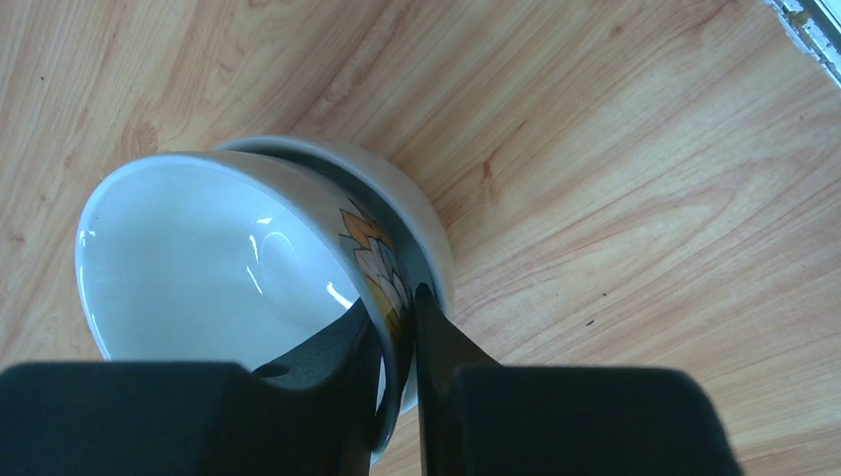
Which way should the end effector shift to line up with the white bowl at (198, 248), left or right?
Hmm, left.
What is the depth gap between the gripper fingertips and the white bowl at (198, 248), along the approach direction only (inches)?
0.5in along the approach axis.
